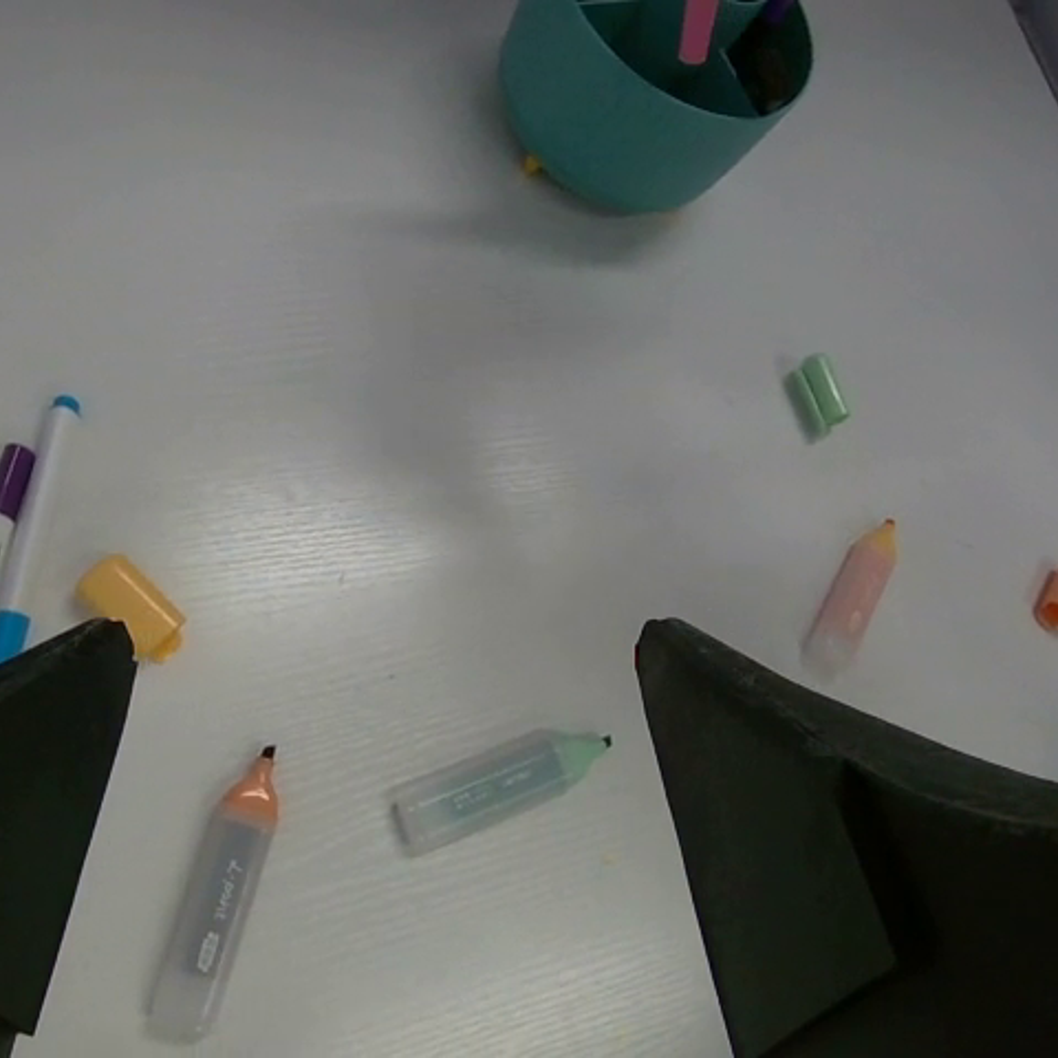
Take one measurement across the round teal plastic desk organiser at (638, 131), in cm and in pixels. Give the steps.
Actual size ≈ 13.9 cm
Edge pixels: (508, 106), (792, 106)
Size in pixels = 792 - 508 = 284 px
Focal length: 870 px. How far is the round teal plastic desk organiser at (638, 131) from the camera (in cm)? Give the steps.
Distance = focal length × actual size / size in pixels = 870 × 13.9 / 284 = 42.6 cm
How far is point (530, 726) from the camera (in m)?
0.382
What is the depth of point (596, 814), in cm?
38.0
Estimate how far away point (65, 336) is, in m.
0.365
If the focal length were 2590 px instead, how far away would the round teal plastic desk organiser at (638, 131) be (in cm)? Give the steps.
Distance = focal length × actual size / size in pixels = 2590 × 13.9 / 284 = 126.8 cm
